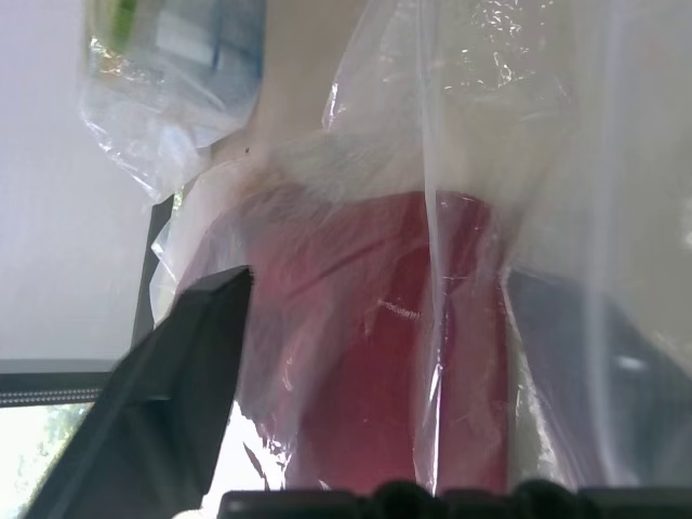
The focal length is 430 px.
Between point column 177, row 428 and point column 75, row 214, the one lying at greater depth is point column 75, row 214.
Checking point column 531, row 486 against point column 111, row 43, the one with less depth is point column 531, row 486.
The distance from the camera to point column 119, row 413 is 2.5 inches.
